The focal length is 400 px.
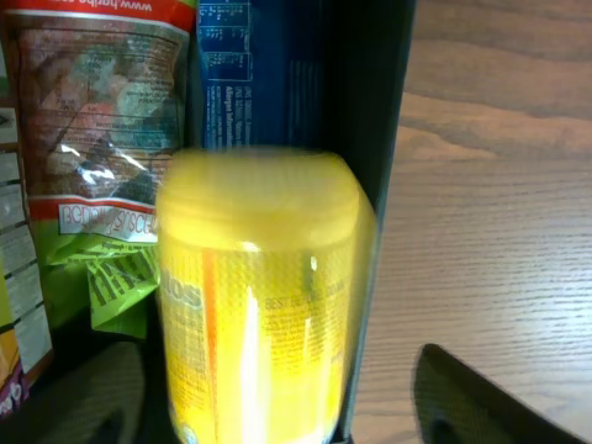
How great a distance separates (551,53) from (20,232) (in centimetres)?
23.4

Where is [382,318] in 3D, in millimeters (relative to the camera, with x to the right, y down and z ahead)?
(49, 56, 233)

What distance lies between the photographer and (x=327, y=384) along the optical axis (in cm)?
11.2

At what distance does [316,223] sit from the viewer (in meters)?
0.098

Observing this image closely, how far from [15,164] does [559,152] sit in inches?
9.57

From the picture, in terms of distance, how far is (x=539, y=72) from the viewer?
192mm

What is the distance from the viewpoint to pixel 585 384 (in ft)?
0.951

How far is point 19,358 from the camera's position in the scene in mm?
123

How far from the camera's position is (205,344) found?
0.335ft

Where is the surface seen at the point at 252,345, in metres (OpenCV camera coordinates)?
(-0.011, 0.031, 0.101)

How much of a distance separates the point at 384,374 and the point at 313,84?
18.6cm

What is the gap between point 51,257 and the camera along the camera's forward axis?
149 millimetres

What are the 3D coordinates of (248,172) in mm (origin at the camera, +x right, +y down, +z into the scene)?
(-12, -13, 104)

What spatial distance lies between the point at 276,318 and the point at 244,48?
85mm

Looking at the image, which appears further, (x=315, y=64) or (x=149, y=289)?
(x=149, y=289)

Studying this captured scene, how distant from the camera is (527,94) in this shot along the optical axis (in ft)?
0.640

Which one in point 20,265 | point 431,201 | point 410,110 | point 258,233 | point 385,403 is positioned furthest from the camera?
point 385,403

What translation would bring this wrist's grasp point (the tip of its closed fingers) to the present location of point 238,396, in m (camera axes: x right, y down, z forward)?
(-0.009, 0.013, 0.010)

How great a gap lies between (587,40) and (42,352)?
0.267 metres

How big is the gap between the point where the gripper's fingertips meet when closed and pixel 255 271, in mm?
22

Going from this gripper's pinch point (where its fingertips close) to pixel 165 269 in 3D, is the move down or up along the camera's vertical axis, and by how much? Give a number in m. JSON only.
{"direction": "up", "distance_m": 0.021}

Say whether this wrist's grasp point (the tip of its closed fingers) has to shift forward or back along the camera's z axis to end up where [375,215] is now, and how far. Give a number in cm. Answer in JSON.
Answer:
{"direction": "forward", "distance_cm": 2.4}

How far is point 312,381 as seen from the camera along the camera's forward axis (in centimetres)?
10.8

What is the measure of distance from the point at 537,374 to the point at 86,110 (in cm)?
30.9

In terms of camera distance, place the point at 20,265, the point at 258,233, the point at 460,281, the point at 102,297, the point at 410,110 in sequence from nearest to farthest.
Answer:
1. the point at 258,233
2. the point at 20,265
3. the point at 102,297
4. the point at 410,110
5. the point at 460,281

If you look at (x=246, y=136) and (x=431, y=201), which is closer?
(x=246, y=136)

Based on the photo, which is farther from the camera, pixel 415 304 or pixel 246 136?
pixel 415 304
